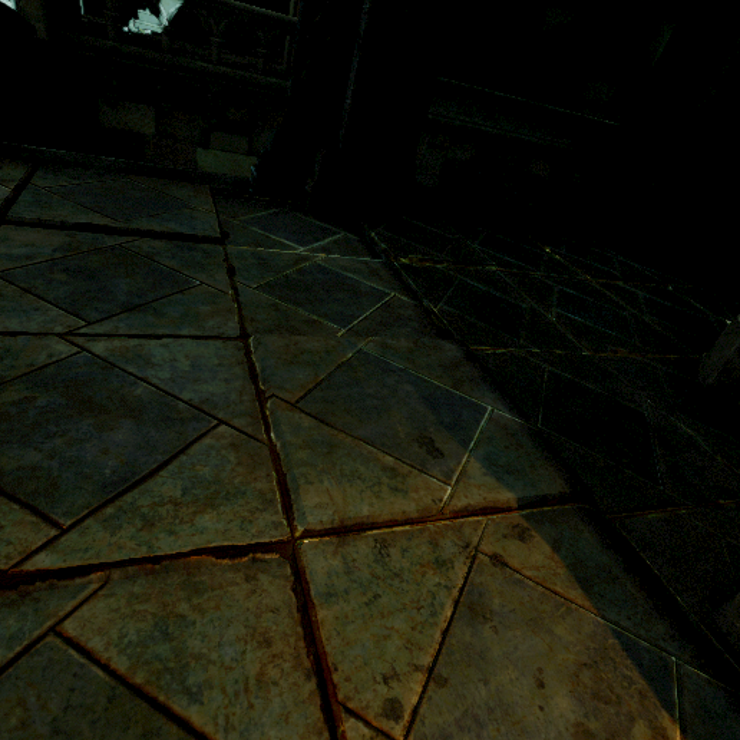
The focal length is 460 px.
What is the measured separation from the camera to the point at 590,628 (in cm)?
114

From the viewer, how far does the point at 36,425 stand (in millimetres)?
1182

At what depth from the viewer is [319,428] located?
55.2 inches

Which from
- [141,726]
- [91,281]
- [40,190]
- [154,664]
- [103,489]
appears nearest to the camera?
[141,726]

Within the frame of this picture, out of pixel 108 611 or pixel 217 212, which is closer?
pixel 108 611

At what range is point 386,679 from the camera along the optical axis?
0.91m

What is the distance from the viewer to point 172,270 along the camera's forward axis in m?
2.06

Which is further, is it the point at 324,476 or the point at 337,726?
the point at 324,476

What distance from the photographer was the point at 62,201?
2285 millimetres

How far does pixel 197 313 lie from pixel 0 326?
65 cm

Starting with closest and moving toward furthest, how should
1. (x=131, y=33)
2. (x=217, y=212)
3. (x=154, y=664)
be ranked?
(x=154, y=664) → (x=217, y=212) → (x=131, y=33)

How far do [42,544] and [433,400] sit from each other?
1223mm

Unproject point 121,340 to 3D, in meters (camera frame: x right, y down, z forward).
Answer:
(-0.88, -0.10, 1.56)

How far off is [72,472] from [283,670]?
70 centimetres

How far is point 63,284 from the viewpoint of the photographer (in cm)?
175

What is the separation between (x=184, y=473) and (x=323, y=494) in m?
0.37

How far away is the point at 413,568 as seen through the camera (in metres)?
1.14

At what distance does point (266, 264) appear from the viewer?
7.74 feet

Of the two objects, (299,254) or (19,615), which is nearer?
(19,615)

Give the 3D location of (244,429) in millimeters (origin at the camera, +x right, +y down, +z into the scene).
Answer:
(-385, 183, 1372)

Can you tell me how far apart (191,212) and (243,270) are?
660mm

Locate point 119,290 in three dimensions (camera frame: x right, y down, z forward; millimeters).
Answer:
(-1024, -324, 1819)

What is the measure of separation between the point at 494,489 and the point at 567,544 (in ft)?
0.81
